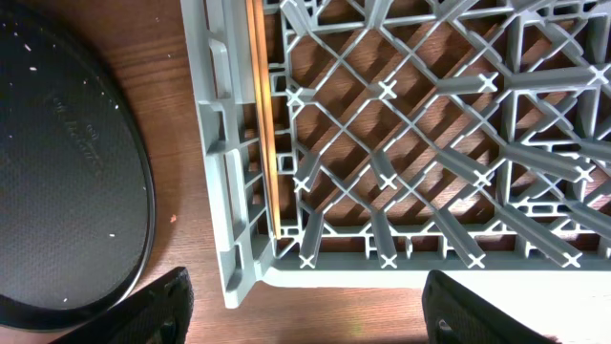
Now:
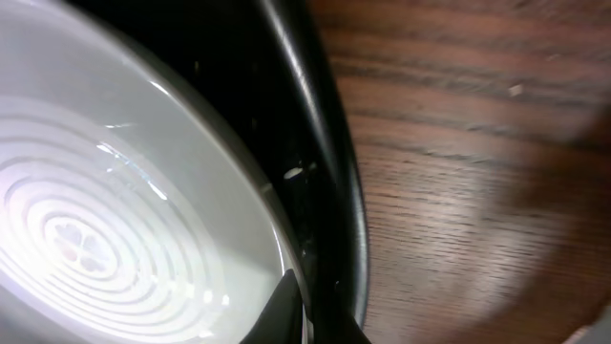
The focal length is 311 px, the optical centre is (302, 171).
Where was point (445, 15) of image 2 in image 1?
[149, 48]
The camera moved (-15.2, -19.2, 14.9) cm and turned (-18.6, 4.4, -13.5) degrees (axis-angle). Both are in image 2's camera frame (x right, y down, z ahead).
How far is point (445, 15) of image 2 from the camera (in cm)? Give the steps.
Match in image 1: (149, 48)
Lens distortion: small
With the camera's turn undone = (149, 48) rotated by (18.6, -4.4, 13.5) degrees = (133, -151)
Parallax in x = 133 - 445 = -312 px
Pixels from centre = 133 - 302 = -169 px
Depth = (focal length * move right - pixels from centre * move ahead) / parallax = (311 * (-15.2) - (-169) * 14.9) / (-312) = (-4727.2 - (-2518.1)) / (-312) = -2209.1 / (-312) = 7.1 cm
